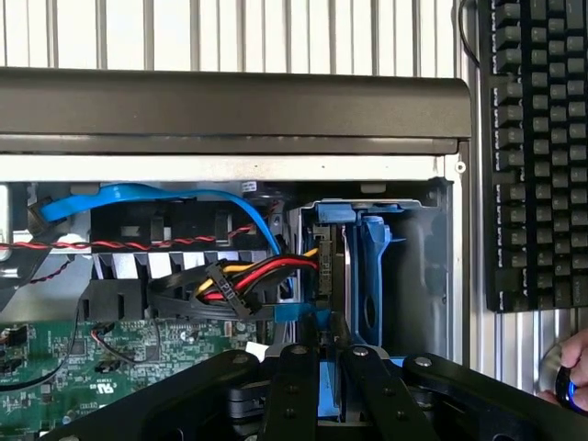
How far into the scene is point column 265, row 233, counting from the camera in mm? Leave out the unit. 213
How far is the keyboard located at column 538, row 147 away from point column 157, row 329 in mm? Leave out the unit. 352
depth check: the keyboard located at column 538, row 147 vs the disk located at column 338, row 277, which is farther keyboard
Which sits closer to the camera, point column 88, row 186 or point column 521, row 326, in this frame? point column 88, row 186
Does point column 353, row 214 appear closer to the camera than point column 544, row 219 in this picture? Yes
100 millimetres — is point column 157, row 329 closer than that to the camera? No
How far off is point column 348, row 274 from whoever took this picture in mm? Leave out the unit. 177
